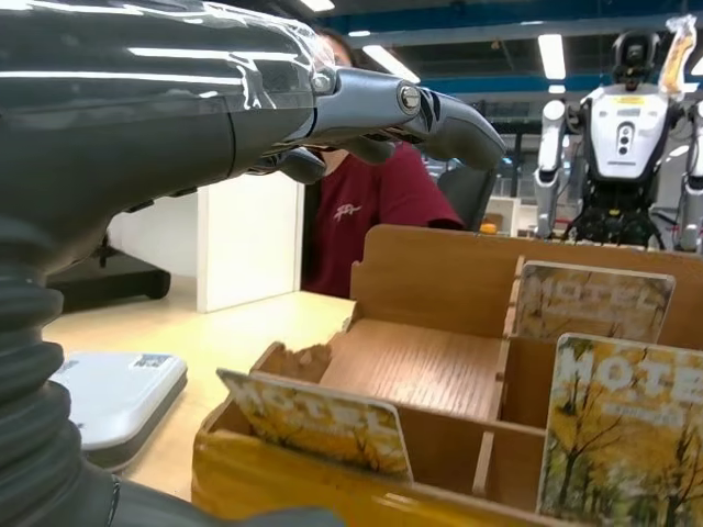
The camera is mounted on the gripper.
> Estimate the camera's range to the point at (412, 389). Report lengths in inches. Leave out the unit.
10
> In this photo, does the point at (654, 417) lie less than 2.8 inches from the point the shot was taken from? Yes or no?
no
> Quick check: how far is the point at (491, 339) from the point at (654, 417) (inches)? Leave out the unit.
5
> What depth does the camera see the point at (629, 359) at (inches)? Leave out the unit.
6
